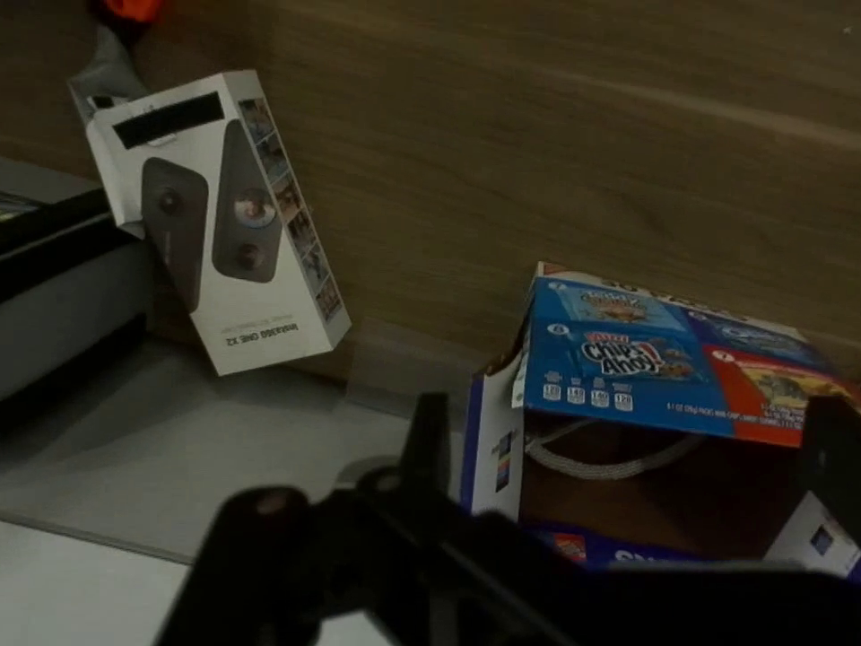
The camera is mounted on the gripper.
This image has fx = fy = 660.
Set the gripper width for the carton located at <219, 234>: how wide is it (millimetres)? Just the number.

128

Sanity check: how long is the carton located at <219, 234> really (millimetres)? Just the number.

235

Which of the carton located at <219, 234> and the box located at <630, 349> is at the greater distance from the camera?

carton

